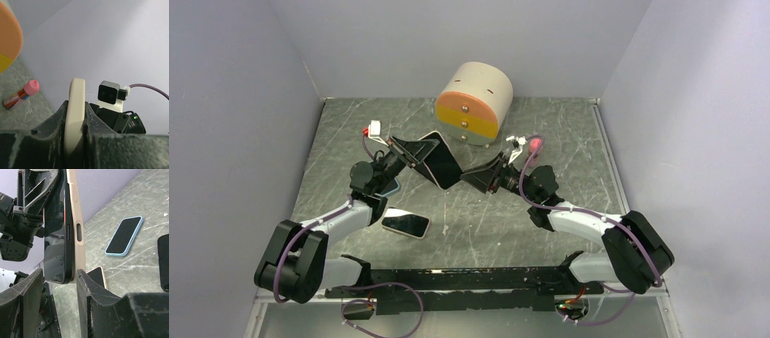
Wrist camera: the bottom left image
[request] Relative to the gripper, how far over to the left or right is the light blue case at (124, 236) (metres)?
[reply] 0.185 metres to the right
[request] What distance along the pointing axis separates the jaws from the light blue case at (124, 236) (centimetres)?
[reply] roughly 26.0 centimetres
